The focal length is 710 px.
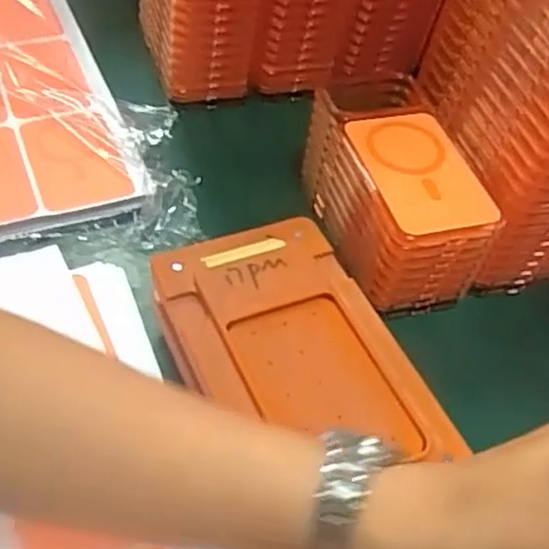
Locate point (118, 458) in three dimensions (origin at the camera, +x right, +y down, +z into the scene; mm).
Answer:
(-62, 72, 276)

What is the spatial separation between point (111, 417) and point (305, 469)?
0.268ft

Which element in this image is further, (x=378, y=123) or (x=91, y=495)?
(x=378, y=123)

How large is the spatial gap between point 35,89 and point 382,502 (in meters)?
0.497

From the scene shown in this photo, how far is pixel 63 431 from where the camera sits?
28.0 centimetres

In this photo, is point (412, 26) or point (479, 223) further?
point (412, 26)

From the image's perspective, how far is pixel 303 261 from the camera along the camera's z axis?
443 mm

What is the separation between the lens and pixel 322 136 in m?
0.530

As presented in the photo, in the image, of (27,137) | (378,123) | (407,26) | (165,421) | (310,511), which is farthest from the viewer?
(407,26)

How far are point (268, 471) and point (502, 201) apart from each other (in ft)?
0.899

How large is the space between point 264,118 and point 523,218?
27.9 centimetres

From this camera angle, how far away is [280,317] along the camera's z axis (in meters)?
0.412

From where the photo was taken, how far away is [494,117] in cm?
46.5

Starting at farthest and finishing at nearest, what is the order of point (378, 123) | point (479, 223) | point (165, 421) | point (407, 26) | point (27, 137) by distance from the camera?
point (407, 26), point (27, 137), point (378, 123), point (479, 223), point (165, 421)

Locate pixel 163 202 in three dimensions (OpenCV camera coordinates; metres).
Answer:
(-0.086, -0.056, 0.544)

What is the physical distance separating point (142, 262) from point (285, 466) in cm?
28.5

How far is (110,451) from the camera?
277 mm

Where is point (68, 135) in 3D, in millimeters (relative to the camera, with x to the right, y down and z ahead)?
(-170, -115, 575)

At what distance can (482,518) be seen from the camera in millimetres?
221

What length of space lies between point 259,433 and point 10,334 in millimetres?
112

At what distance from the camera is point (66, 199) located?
1.733 feet

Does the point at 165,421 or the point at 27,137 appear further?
the point at 27,137

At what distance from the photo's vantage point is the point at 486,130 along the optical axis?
18.60 inches
